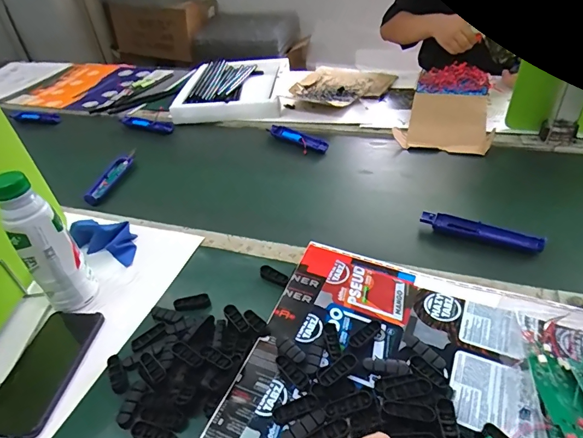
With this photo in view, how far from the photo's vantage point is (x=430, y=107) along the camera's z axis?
89.5 cm

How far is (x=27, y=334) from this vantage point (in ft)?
1.676

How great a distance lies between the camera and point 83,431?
1.337 ft

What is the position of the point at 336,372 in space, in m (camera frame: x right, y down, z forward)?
(0.048, 0.163, 0.410)

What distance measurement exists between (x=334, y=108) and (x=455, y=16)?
0.428 metres

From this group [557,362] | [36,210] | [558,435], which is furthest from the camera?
[36,210]

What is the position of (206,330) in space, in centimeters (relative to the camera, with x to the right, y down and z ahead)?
(-10.5, 13.7, 47.4)

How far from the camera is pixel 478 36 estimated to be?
102.4 cm

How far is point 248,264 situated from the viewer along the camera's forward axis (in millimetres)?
586

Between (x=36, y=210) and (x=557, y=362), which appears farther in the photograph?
(x=36, y=210)

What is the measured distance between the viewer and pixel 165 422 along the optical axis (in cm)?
40.4

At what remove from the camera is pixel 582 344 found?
0.425m

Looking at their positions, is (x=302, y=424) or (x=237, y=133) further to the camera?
(x=237, y=133)

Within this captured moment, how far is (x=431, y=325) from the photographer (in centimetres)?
46.9

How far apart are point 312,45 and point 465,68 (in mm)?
1786

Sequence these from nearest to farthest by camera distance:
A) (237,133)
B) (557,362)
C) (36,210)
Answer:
(557,362) < (36,210) < (237,133)

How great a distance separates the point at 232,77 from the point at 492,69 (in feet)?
2.402

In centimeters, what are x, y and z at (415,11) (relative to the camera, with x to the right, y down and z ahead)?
(36.5, -61.3, 113.3)

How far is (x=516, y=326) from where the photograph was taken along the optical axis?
17.74 inches

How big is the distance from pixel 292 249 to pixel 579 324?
1.238ft

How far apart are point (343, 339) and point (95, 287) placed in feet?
1.206

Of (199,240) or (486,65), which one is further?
(486,65)

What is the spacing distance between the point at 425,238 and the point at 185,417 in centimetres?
44.2
